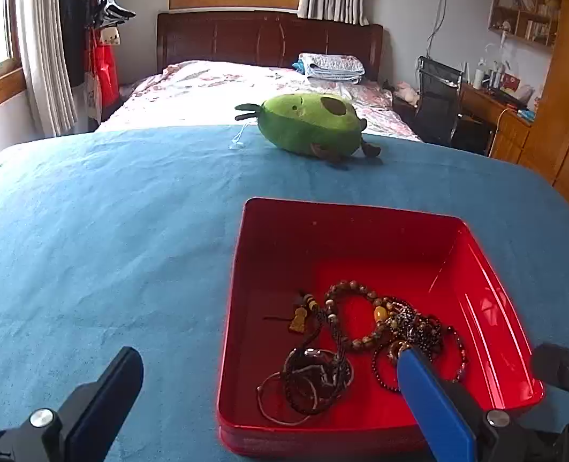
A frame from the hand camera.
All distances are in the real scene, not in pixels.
[request] How far from the point at 279,314 is the point at 107,346?
[reply] approximately 16.5 centimeters
[request] From where this photo was taken, how far away is the jewelry at 368,340?
[reply] approximately 27.9 centimeters
[request] Find the red tray. Give the pixel, then the depth in centimetres.
[reply] 264,226, 35.0 centimeters
[request] Tell me the distance between the camera and the point at 416,276.
[reply] approximately 36.4 centimeters
